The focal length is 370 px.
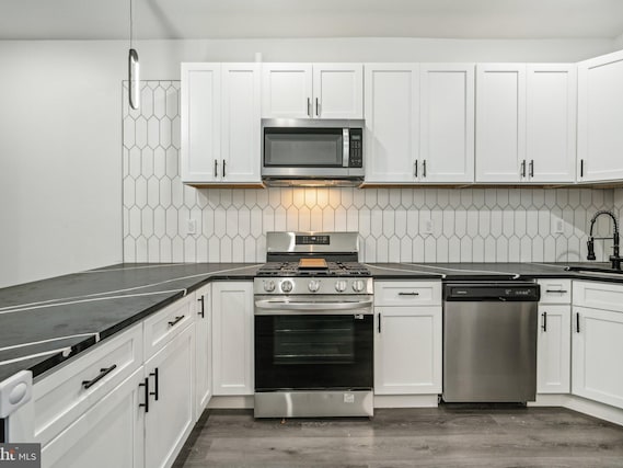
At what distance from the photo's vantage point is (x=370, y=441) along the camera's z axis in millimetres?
2121

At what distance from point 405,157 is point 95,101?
2.50m

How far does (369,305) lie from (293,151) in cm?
116

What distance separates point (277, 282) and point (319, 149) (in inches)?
37.8

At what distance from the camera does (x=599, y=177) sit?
2.55 metres

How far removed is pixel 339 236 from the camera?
297 centimetres

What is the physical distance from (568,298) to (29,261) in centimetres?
401

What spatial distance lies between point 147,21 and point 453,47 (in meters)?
2.38

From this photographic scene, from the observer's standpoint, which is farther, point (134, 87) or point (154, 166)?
point (154, 166)

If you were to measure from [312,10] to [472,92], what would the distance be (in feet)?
4.18

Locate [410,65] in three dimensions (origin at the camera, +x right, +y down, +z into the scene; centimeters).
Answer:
(71, -121, 264)

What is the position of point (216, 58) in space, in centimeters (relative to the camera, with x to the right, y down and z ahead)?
(-77, -142, 298)

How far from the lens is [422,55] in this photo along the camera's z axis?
2.97 m

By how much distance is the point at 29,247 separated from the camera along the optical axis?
9.72ft

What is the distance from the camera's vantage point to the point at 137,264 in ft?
9.58

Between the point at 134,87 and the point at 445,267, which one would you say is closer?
the point at 134,87

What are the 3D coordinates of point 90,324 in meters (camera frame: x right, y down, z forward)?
(-0.70, 0.29, 1.16)

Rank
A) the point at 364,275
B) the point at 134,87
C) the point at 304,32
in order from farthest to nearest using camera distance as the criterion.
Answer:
1. the point at 304,32
2. the point at 364,275
3. the point at 134,87

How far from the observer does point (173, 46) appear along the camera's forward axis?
2.98 meters

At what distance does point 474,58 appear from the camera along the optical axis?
2972 millimetres

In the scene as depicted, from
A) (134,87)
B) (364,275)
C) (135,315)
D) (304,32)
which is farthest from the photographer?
(304,32)

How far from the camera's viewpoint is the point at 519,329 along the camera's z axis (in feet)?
7.76
